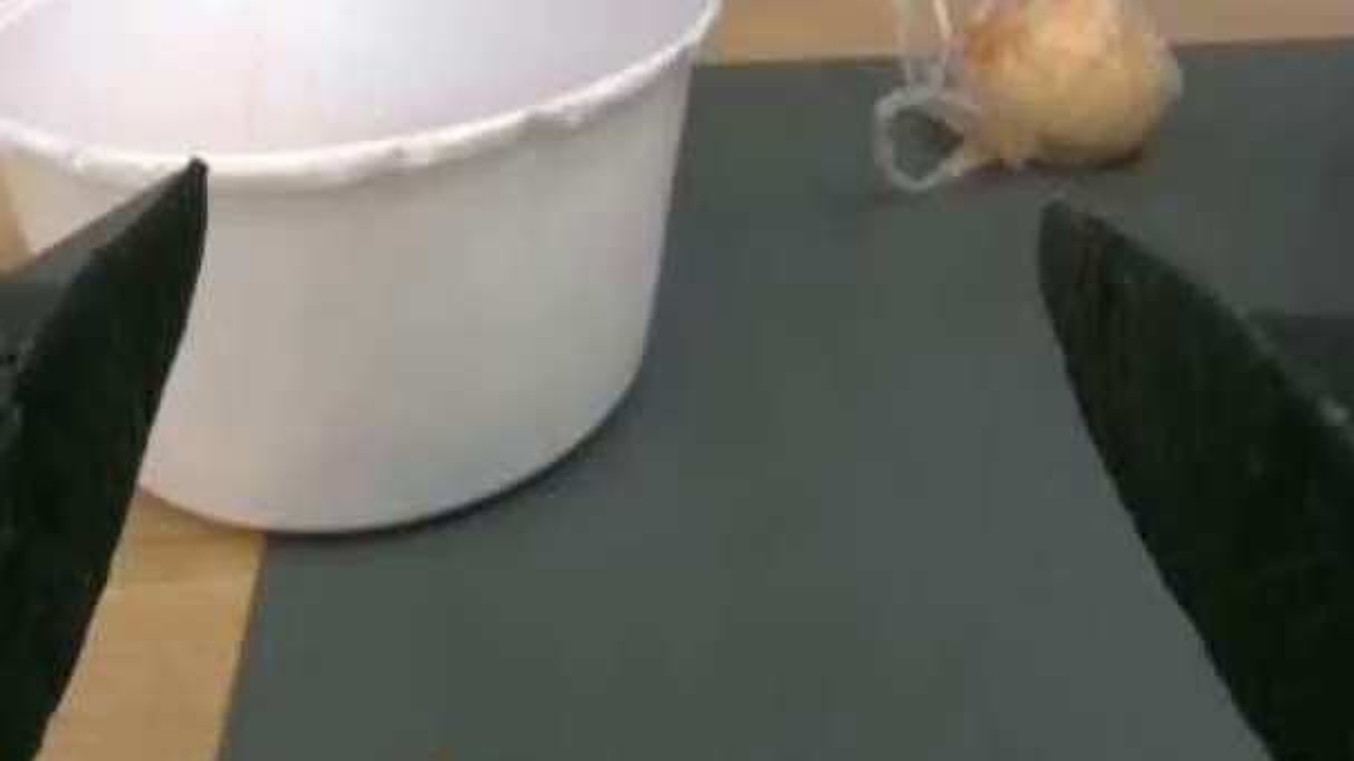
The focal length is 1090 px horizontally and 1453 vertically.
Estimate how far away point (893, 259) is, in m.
0.408
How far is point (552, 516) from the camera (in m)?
0.297
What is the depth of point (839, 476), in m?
0.310
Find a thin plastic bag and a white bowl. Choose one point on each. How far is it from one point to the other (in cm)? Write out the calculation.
Thin plastic bag: pixel (1060, 76), depth ≈ 45.5 cm
White bowl: pixel (427, 92), depth ≈ 43.5 cm
Difference in the image plane ≈ 26.4 cm
Depth difference = 45.5 - 43.5 = 2.0 cm
Straight-line distance = √(difference in the image plane² + depth difference²) = √(26.4² + 2.0²) = 26.5 cm
